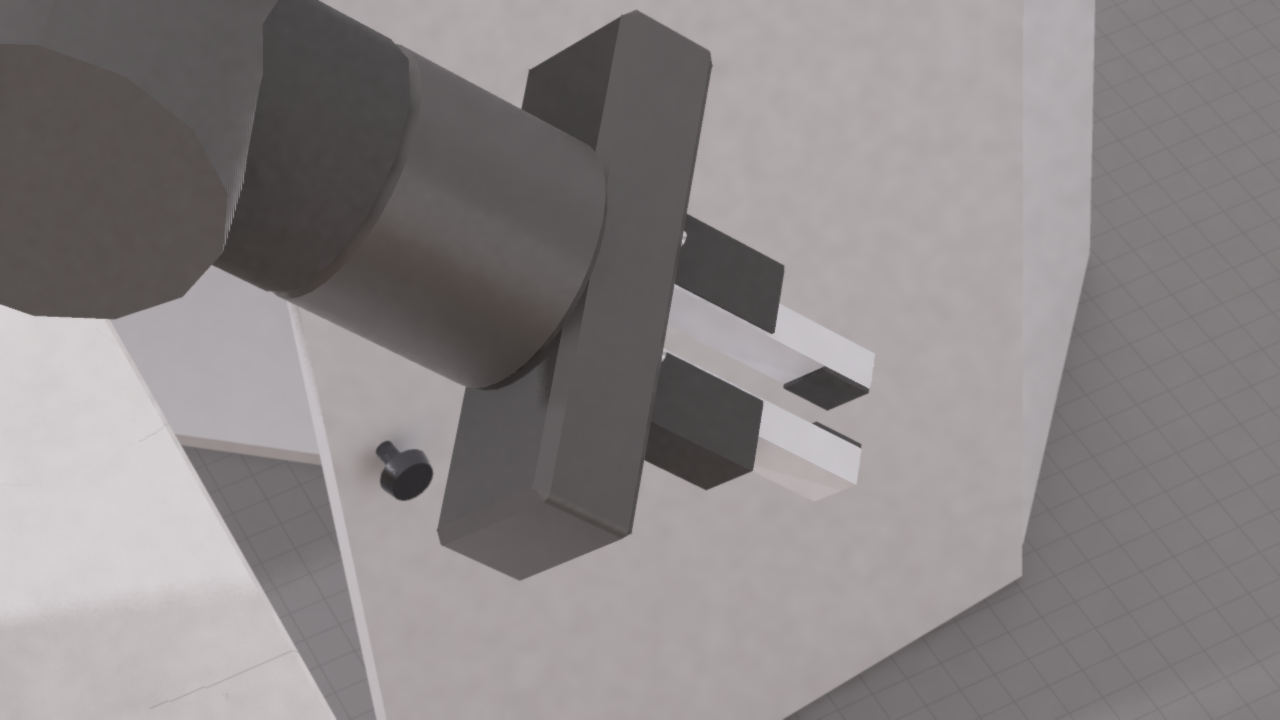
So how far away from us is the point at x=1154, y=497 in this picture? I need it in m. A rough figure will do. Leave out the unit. 2.3
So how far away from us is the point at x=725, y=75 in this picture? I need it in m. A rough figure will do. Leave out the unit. 1.8
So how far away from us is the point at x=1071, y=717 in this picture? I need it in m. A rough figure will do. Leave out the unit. 2.2
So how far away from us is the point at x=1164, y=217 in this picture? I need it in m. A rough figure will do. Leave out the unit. 2.5
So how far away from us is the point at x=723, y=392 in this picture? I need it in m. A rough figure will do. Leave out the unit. 0.9
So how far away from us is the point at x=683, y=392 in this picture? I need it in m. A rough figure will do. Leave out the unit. 0.9
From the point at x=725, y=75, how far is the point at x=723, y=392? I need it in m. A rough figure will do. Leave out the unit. 0.9
